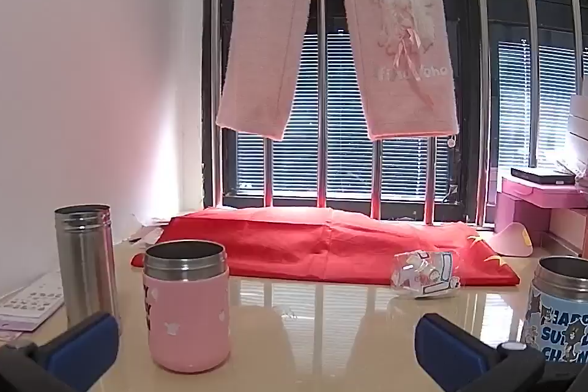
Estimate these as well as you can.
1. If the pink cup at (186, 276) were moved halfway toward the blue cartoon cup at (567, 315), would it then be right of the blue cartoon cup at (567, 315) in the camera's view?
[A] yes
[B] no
B
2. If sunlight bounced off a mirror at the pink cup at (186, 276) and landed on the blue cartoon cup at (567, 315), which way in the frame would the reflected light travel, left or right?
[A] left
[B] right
B
